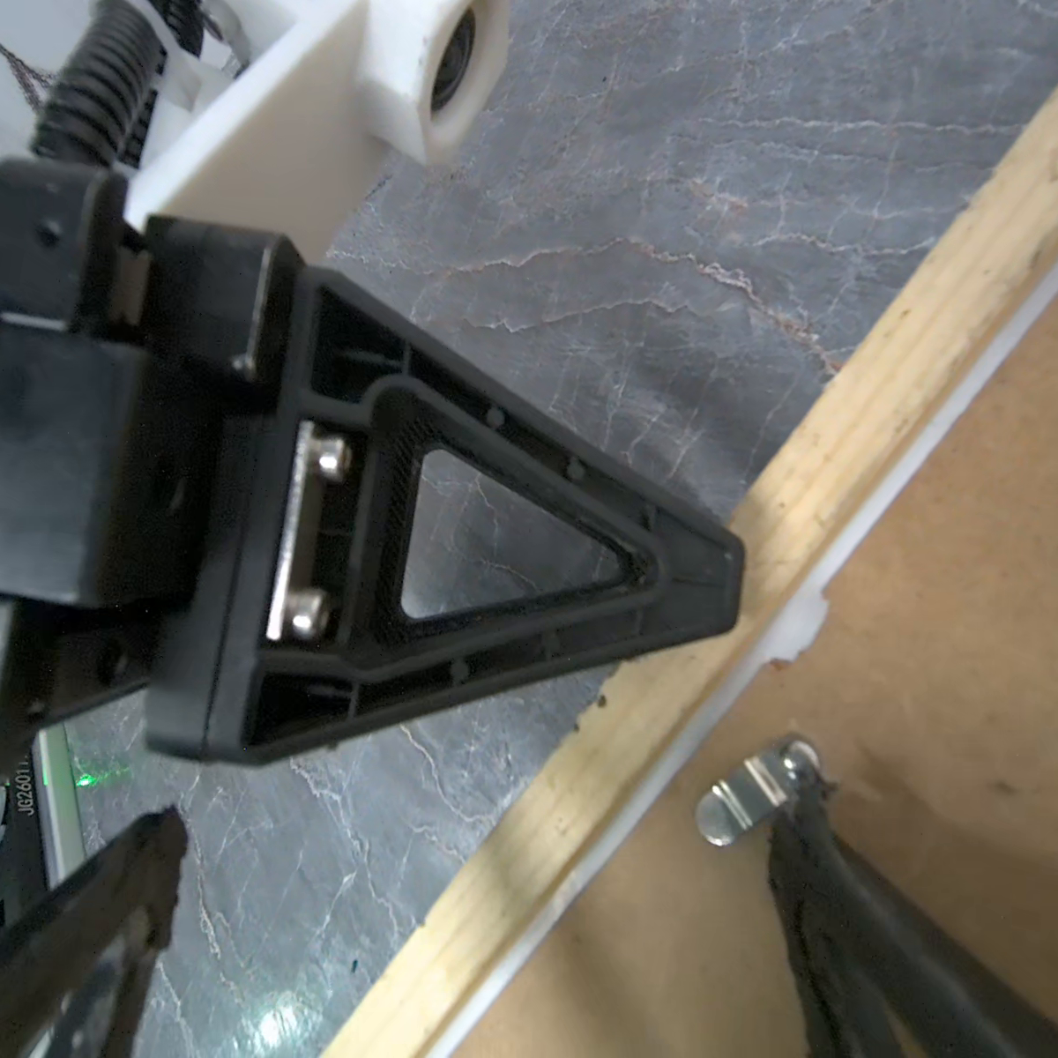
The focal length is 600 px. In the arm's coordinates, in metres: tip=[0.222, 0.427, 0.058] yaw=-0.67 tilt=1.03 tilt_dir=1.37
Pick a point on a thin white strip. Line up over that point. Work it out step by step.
Thin white strip: pixel (797, 622)
Going straight down, the gripper lands at: (557, 835)
Gap right in the image ≈ 0.048 m
Gap up in the image ≈ 0.034 m
Image right, in the arm's axes = (cos(yaw), sin(yaw)) = (cos(-0.67), sin(-0.67)) = (0.784, -0.621)
Image up, in the arm's axes = (-sin(yaw), cos(yaw)) = (0.621, 0.784)
Move = gap right · image right + gap up · image up = 0.048 · (0.784, -0.621) + 0.034 · (0.621, 0.784) = (0.059, -0.003) m
Target = tip + move = (0.222, 0.427) + (0.059, -0.003) = (0.281, 0.424) m
Distance to move = √(0.059² + (-0.003)²) = 0.059 m
Already lined up (within 0.02 m)? 0.059 ≥ 0.02, so no
